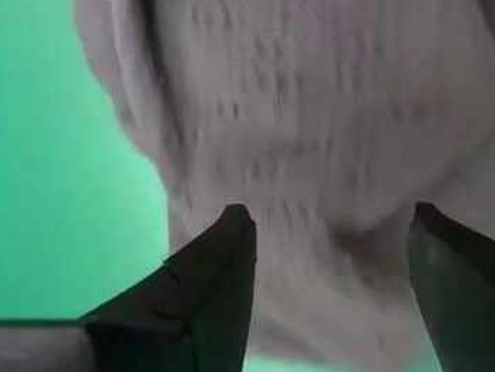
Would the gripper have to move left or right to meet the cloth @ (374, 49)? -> Right.
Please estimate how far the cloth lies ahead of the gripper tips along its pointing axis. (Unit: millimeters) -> 50 millimeters.
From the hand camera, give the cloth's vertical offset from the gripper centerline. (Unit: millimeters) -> 35 millimeters up.
